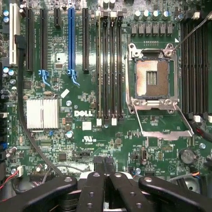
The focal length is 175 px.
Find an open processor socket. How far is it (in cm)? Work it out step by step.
Location: (152, 78)
Edges: (126, 97), (177, 86)
Span in pixels = √((177 - 126)² + (97 - 86)²) = 52 px
Actual span ≈ 7.7 cm
Distance from the camera = focal length · actual span / span in pixels = 175 · 7.7 / 52 = 25.9 cm
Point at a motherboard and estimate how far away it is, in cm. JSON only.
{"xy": [85, 97], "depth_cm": 25.6}
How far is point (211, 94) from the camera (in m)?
0.255
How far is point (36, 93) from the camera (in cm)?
25.6
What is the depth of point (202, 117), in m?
0.241
